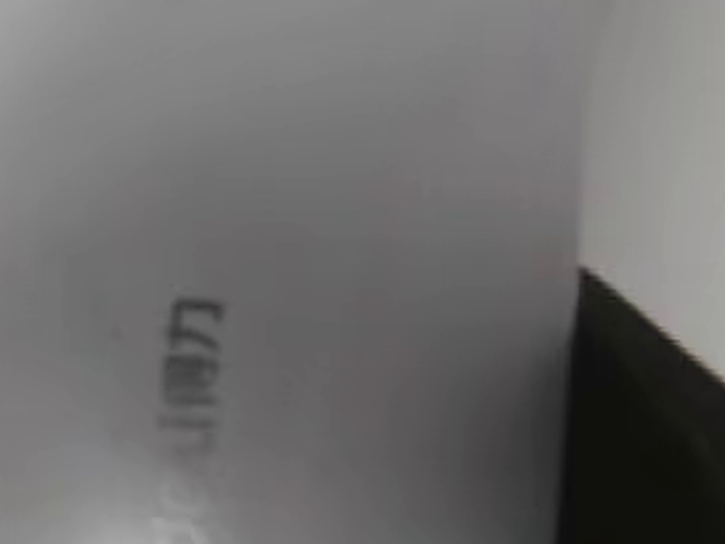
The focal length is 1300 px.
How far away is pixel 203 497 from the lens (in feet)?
0.354

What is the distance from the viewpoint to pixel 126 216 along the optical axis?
0.336 feet

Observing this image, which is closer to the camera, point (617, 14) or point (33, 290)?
point (33, 290)

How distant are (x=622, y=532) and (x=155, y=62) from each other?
0.049m

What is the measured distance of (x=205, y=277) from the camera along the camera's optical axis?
10.4cm

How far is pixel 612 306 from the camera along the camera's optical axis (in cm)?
11.3

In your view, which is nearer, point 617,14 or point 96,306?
point 96,306

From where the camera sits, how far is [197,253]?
0.339 ft

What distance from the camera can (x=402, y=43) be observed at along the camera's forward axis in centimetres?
10.2

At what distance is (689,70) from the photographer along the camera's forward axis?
0.263m

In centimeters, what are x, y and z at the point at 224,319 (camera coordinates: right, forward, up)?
(-1.1, 10.5, -0.4)

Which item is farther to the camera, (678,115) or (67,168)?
(678,115)

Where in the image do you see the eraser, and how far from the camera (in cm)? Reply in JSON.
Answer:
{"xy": [208, 187], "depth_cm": 10.2}

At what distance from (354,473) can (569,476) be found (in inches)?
0.67

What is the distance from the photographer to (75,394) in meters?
0.105

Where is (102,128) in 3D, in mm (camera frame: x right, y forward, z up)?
(-20, 101, 11)
